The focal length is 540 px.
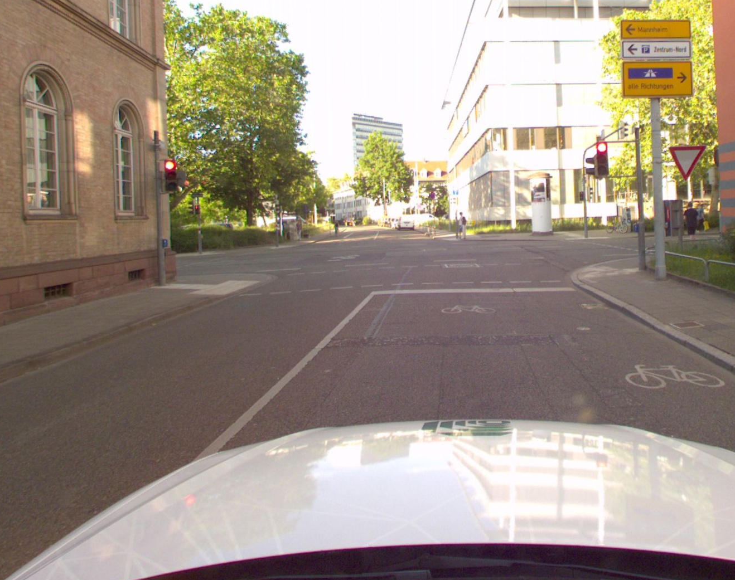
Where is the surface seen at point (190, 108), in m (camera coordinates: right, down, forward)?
(-9.31, -9.86, 30.46)

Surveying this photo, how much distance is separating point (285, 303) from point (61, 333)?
3.64 m

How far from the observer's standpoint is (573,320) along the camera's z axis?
7736mm

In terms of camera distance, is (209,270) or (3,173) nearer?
(3,173)

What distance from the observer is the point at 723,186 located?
15.0 metres

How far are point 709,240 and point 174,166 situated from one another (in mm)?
13914

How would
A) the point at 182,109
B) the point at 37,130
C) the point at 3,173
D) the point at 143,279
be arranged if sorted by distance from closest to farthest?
the point at 3,173
the point at 37,130
the point at 143,279
the point at 182,109

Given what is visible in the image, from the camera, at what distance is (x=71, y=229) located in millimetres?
11847

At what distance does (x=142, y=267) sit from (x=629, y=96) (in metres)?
12.2

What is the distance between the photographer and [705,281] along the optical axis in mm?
9073

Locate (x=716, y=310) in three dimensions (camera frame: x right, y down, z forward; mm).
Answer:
(5120, 332, 7260)

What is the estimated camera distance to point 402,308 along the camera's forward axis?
30.5 ft

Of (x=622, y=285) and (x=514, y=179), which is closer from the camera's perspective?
(x=622, y=285)

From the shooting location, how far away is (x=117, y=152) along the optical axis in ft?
45.8

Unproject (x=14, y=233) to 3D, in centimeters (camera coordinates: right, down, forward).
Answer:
(-581, -104, 1029)

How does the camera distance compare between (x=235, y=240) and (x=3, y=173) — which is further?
(x=235, y=240)

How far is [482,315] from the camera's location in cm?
840

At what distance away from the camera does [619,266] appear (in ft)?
45.3

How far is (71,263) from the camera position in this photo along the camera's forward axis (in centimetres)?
1180

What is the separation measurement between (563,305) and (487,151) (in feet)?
134

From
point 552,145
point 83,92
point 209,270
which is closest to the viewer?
point 83,92

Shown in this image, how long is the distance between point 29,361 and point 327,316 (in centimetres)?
381

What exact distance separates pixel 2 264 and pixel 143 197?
5.12 m
